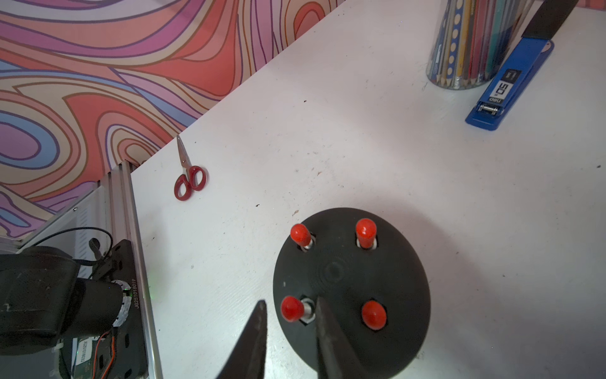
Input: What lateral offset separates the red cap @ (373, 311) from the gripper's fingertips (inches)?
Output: It's 1.5in to the right.
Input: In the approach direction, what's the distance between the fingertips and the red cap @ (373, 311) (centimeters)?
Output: Around 0.5cm to go.
